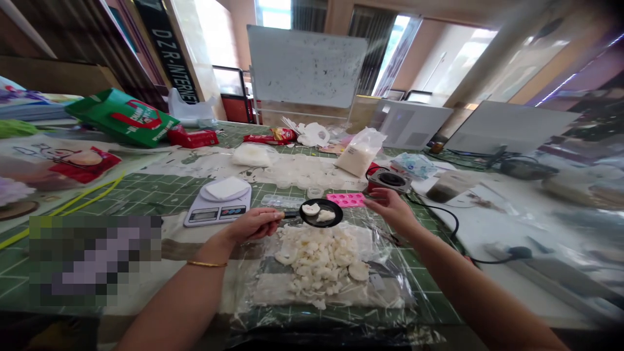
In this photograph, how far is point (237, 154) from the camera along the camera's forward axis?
0.61 meters

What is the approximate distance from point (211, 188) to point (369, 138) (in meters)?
0.57

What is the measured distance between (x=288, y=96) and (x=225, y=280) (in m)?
2.27

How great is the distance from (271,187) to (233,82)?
2.97 m

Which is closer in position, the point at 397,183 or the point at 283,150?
the point at 397,183

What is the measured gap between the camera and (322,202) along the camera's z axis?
0.38m

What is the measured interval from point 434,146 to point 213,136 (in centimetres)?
137.3

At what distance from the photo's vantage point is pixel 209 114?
3.412 ft

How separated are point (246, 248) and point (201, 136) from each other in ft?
2.37

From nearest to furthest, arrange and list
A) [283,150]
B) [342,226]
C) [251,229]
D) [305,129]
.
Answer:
[251,229]
[342,226]
[283,150]
[305,129]

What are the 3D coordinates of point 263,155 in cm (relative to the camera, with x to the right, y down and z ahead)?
(-22.4, -12.4, 66.2)

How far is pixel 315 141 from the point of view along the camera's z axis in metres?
0.91

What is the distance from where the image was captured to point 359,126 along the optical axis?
2.49 m

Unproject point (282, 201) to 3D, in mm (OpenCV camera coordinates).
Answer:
(-98, 101, 466)

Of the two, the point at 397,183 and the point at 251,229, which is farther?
the point at 397,183

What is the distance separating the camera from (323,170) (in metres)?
0.64

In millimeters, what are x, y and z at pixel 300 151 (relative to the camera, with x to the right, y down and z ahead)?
(-81, -187, 835)

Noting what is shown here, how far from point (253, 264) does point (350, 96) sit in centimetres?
227.3

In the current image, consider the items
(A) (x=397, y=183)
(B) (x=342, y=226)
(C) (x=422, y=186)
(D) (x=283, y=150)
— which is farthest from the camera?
(D) (x=283, y=150)

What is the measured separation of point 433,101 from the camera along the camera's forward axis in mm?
2375

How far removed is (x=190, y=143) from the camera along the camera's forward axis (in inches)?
28.34

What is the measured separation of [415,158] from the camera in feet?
2.15
